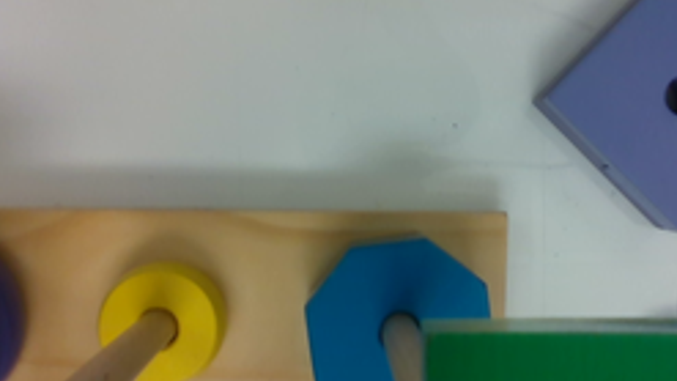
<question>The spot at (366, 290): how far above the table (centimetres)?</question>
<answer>5.1</answer>
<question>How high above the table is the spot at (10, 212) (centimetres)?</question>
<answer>2.0</answer>
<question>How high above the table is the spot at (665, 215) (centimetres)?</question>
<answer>2.9</answer>
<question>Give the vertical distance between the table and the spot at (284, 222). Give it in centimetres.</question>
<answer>2.0</answer>
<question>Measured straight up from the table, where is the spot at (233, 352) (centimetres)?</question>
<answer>1.9</answer>
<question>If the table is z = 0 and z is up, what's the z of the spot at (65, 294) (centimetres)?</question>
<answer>1.9</answer>
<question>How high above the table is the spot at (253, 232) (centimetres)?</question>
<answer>2.0</answer>
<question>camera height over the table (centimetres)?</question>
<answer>36.3</answer>
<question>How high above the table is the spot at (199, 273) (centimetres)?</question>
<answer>2.7</answer>
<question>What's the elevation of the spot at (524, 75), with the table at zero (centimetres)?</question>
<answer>0.0</answer>
